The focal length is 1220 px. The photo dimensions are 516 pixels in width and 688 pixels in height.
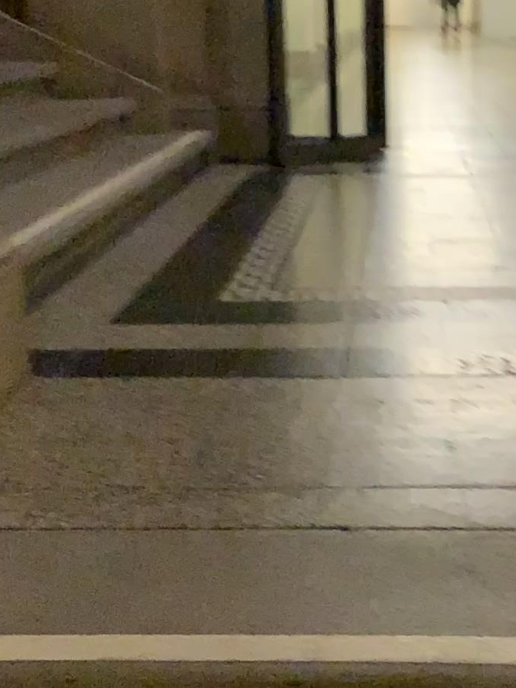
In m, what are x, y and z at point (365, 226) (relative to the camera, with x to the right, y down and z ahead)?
(0.33, -0.36, 3.74)

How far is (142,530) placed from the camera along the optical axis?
1648 mm

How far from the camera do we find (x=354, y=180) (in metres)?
4.55

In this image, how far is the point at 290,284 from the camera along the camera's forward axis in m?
3.06

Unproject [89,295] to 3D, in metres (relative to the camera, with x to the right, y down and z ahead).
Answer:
(-0.41, -0.12, 3.04)

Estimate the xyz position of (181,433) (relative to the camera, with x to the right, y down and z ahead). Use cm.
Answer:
(-12, 14, 201)

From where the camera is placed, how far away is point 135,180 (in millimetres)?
4057

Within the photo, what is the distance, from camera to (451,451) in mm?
1873

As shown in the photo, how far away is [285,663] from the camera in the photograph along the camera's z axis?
1307 millimetres

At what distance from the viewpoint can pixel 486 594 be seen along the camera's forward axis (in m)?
1.43

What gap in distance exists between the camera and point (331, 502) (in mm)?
1701

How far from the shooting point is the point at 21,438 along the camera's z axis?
6.61ft
